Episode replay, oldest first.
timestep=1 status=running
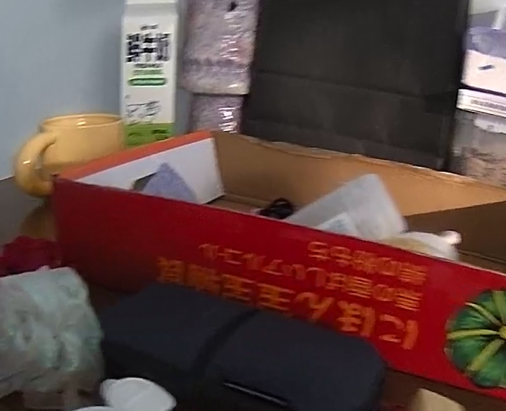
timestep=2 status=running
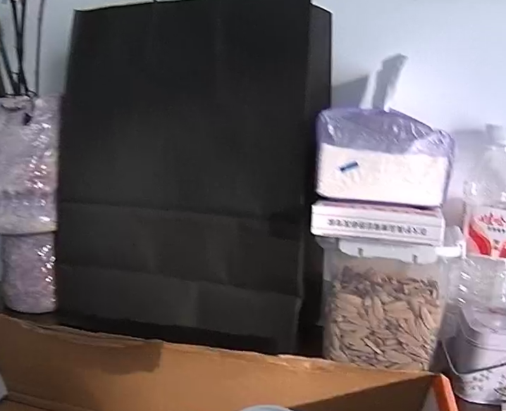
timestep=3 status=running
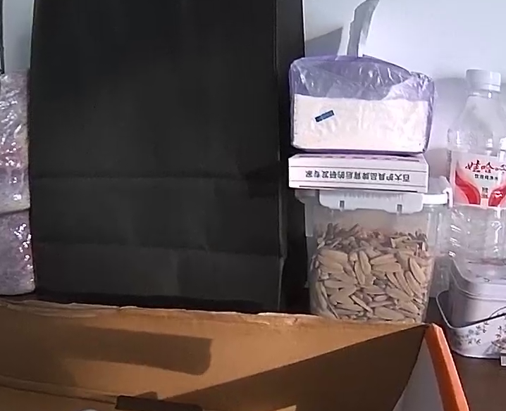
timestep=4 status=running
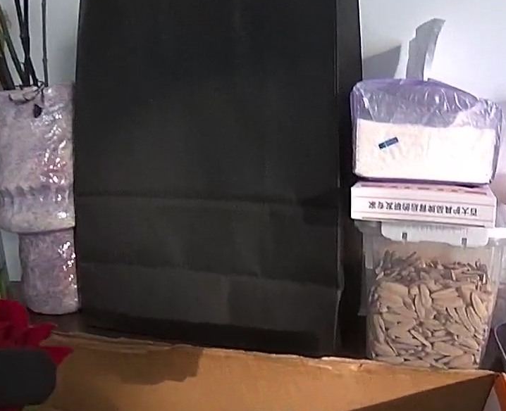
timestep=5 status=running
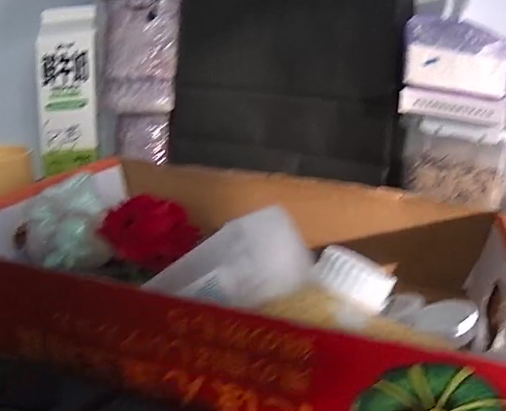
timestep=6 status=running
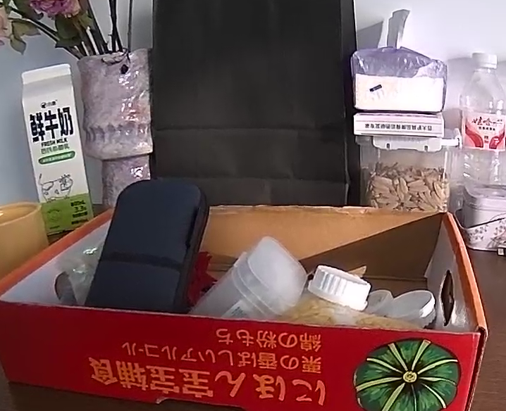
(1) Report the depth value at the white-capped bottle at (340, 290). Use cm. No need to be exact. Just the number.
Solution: 33
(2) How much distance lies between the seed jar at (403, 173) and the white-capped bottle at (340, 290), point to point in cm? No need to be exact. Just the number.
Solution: 30
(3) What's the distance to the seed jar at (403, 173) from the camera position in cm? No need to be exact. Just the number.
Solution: 59
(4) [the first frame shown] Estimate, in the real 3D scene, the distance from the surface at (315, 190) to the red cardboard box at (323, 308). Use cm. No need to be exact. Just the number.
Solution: 24
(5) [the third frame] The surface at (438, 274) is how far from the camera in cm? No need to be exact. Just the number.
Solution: 41
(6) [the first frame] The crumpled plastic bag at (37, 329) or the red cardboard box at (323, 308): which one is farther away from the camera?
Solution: red cardboard box
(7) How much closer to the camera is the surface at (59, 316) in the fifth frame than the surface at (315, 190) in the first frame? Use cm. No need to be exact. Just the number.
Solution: 27
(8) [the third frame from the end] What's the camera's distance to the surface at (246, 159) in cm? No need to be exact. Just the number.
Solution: 42
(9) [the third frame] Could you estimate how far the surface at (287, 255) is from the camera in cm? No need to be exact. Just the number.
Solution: 43
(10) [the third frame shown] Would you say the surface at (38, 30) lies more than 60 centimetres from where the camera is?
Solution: no
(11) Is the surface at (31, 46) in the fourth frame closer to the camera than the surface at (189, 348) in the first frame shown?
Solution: no
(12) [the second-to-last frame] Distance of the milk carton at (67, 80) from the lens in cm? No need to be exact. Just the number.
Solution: 61
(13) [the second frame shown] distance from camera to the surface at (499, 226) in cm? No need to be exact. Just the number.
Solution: 44
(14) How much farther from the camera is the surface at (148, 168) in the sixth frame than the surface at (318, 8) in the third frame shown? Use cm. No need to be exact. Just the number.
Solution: 24
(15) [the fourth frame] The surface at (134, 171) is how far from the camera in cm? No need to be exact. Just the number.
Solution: 46
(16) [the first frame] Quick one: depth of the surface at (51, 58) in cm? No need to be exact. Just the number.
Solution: 99
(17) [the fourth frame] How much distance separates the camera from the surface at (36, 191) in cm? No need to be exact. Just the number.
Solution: 49
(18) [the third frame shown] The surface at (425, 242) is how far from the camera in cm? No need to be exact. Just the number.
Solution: 39
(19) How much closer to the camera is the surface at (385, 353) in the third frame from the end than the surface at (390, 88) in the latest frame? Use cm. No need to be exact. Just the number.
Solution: 16
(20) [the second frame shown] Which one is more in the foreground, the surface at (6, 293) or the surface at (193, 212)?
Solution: surface at (193, 212)
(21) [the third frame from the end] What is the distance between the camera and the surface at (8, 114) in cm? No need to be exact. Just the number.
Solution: 48
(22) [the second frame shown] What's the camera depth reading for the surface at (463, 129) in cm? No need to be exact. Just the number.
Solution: 48
